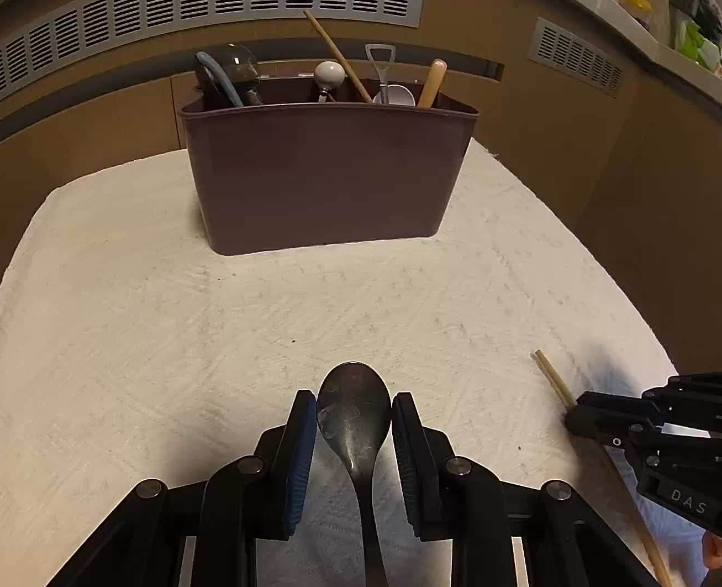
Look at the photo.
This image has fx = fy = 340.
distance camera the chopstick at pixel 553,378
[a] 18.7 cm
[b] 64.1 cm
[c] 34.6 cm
[a] 18.7 cm
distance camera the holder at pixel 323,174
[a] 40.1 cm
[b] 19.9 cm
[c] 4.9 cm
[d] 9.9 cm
[b] 19.9 cm
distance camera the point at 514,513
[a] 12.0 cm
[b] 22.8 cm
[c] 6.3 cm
[c] 6.3 cm
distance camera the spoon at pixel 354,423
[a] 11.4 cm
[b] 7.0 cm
[a] 11.4 cm
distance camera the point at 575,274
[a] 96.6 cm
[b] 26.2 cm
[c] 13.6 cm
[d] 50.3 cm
[b] 26.2 cm
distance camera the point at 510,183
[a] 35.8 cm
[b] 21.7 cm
[a] 35.8 cm
